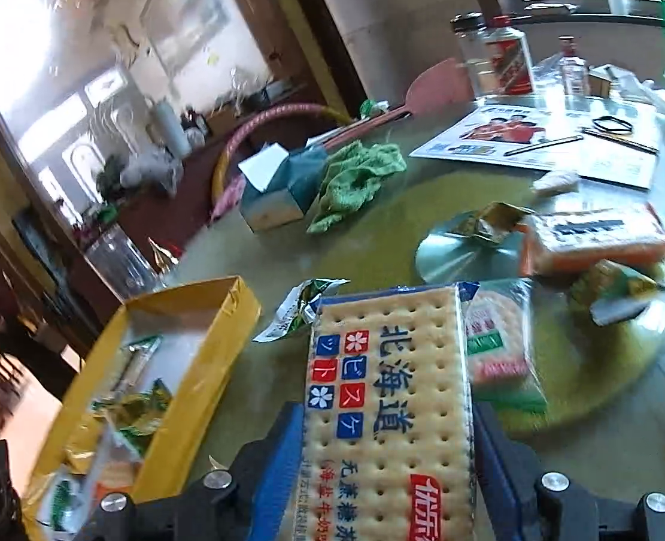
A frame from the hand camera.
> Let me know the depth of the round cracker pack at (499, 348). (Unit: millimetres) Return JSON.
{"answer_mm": 184}
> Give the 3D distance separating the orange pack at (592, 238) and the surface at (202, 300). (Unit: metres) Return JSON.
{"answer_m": 0.356}
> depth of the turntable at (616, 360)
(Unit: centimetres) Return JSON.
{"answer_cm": 16.7}
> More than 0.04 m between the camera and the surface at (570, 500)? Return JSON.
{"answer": true}
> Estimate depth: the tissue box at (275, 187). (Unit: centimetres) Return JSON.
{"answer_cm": 45.1}
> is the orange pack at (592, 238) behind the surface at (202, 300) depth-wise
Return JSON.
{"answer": false}
